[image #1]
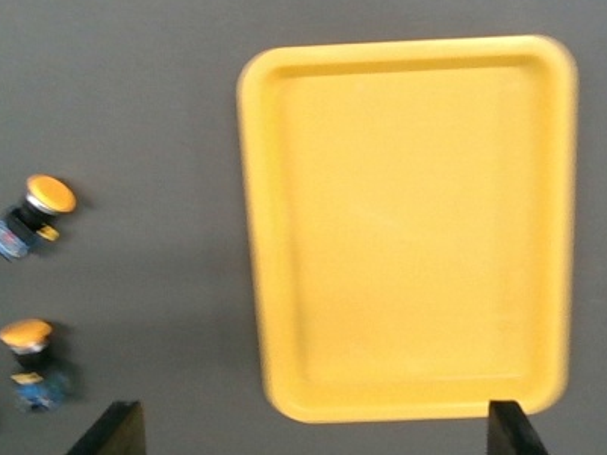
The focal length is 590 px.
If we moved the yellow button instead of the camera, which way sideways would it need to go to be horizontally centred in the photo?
right
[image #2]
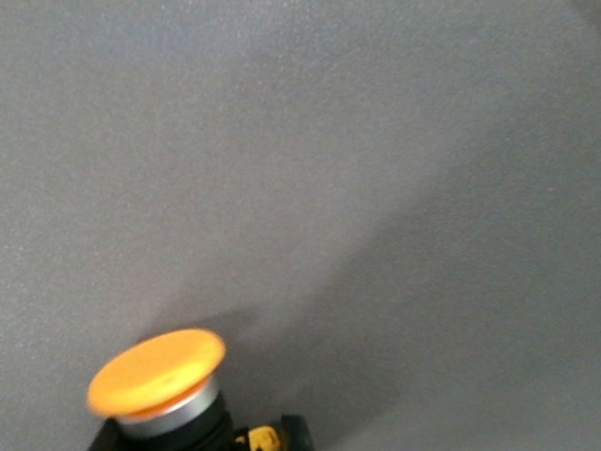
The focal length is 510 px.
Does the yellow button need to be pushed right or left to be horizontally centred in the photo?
right
